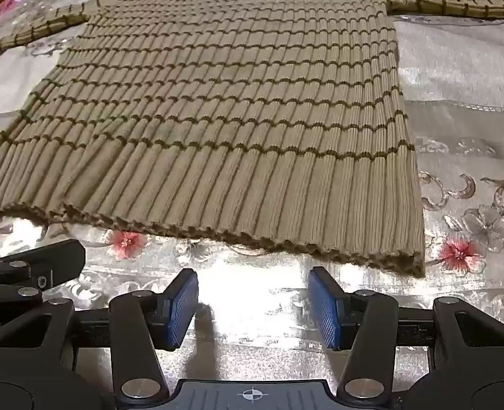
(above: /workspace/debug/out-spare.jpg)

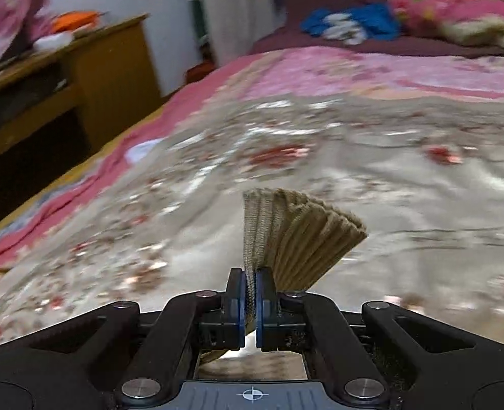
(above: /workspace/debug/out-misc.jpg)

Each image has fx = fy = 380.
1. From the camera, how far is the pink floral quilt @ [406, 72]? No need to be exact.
About 0.84 meters
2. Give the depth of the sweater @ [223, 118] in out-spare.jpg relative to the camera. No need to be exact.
About 0.26 meters
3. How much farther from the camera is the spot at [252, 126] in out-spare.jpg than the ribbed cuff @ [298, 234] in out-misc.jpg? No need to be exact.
0.11 meters
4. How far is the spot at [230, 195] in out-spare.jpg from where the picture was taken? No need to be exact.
About 0.21 meters
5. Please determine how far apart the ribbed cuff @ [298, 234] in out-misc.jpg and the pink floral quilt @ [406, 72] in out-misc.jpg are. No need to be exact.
About 0.86 meters
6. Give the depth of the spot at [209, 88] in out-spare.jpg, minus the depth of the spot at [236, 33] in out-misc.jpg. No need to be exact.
-1.72 meters
